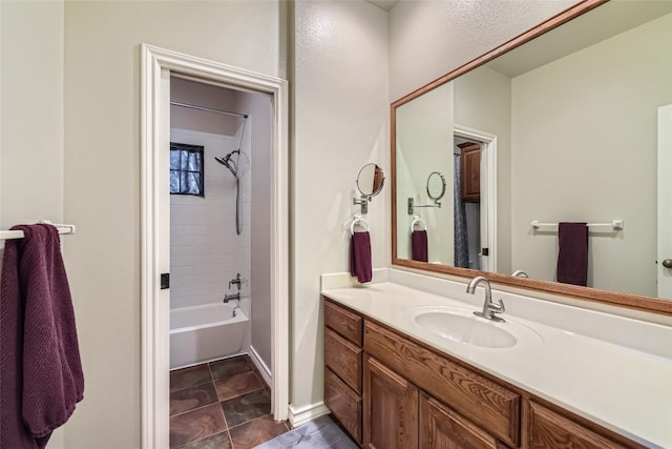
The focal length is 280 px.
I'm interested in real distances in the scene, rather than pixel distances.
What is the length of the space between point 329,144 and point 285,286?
95 centimetres

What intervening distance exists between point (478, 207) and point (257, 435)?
1819mm

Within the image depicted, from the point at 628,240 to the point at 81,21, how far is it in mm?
2436

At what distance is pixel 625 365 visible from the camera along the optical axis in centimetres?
85

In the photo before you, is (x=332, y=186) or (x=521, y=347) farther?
(x=332, y=186)

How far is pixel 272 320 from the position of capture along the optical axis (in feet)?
5.76

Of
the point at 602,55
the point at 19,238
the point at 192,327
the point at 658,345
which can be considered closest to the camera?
the point at 19,238

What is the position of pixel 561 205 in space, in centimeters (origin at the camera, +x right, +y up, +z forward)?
(98, 8, 121)

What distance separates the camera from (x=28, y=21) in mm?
932

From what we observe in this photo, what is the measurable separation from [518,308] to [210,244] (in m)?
2.88

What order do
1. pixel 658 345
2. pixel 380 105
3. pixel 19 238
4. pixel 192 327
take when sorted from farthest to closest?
pixel 192 327, pixel 380 105, pixel 658 345, pixel 19 238

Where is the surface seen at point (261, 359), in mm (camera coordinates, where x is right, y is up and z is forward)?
(-611, -1109, 2301)

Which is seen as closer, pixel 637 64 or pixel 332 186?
pixel 637 64

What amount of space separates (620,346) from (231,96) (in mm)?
3521

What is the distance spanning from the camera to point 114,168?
52.5 inches

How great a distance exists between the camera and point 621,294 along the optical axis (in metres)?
1.00

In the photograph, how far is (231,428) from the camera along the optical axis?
1.68 metres

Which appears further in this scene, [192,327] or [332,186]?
[192,327]

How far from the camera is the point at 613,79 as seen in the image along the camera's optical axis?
1.05 m

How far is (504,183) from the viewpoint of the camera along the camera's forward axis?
4.66 ft

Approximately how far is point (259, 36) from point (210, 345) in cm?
242

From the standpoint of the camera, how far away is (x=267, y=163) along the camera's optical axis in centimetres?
224

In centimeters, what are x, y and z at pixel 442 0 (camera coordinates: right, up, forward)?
(63, 132, 164)
